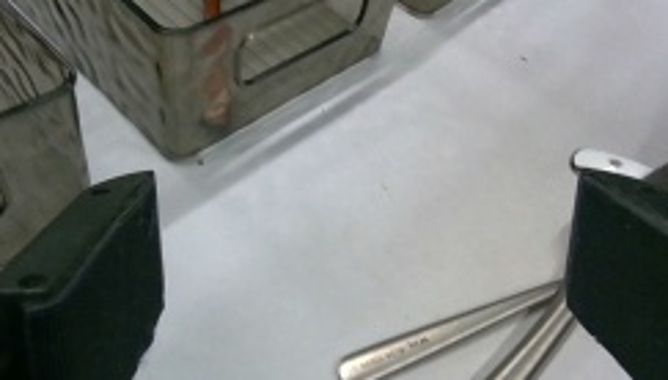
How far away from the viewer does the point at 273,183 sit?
About 11.0 inches
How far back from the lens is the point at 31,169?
About 8.0 inches
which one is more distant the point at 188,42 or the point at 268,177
The point at 268,177
